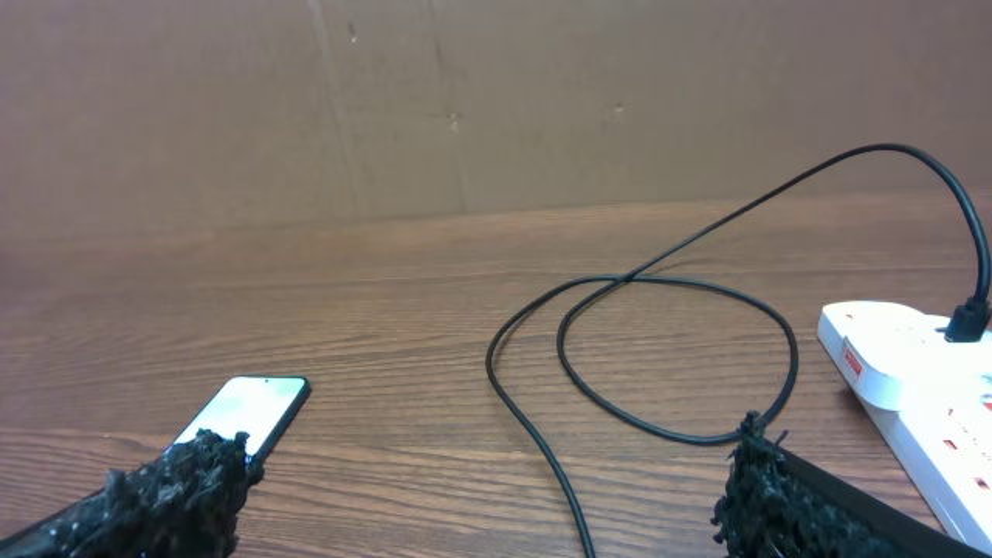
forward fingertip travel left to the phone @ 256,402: 23 centimeters.
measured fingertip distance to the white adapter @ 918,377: 28 centimeters.
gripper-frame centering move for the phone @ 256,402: Left 18 centimeters, down 17 centimeters.
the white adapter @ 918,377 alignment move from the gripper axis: Right 22 centimeters, down 8 centimeters.
